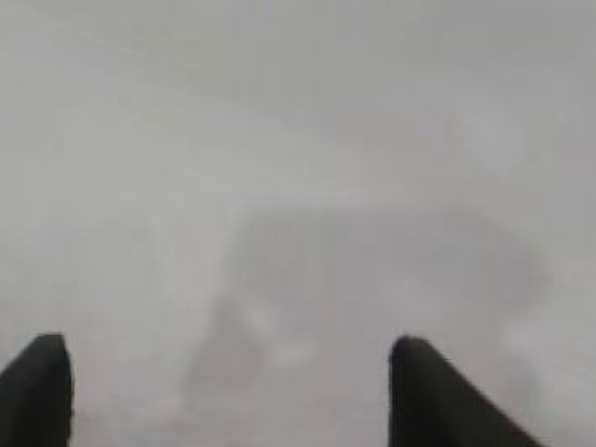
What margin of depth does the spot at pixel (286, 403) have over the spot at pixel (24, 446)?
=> 5.9in.
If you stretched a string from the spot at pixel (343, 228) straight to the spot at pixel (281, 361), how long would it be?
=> 1.6in.
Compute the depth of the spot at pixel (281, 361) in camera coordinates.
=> 9.8in.
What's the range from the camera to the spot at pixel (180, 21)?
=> 10.4in.
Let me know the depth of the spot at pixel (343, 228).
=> 9.8in.
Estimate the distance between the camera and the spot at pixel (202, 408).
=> 9.8in.
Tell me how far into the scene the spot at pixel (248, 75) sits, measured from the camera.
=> 10.2in.
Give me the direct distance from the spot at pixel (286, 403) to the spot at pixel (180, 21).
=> 4.7in.
